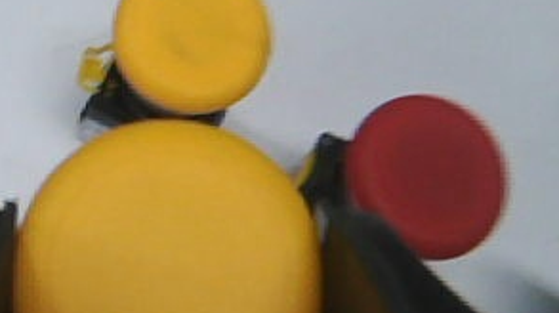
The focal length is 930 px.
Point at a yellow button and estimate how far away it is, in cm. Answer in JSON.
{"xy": [170, 260], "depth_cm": 11.4}
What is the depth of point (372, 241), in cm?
11.0
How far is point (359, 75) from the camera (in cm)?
30.4
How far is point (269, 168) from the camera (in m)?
0.123
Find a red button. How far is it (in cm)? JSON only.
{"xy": [424, 165], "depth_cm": 21.4}
